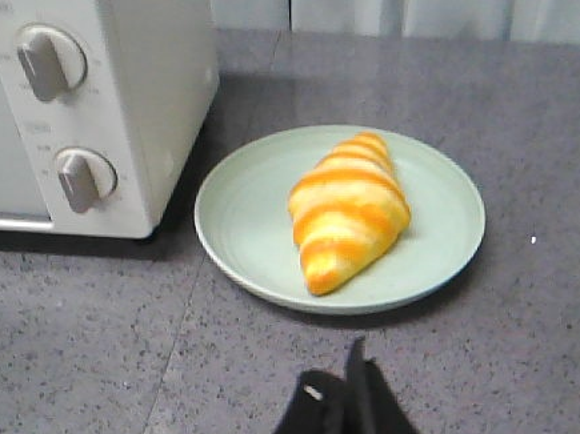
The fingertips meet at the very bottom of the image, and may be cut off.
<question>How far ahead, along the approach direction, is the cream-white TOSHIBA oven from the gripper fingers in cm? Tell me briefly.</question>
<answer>Still 24.4 centimetres.</answer>
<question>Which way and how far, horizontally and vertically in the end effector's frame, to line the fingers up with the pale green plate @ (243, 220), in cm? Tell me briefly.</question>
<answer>Shift 6.7 centimetres left and 8.0 centimetres down.</answer>
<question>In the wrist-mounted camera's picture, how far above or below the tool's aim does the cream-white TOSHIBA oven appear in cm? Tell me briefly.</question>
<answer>Shift 3.6 centimetres up to line up.</answer>
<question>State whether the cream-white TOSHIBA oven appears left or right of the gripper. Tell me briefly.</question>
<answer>My answer: left.</answer>
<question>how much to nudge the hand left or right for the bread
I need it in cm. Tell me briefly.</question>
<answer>That's 0.8 centimetres right.</answer>
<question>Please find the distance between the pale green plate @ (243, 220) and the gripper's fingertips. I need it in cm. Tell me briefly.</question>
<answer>My estimate: 35.8 centimetres.</answer>
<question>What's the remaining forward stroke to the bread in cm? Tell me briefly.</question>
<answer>It's 30.0 centimetres.</answer>
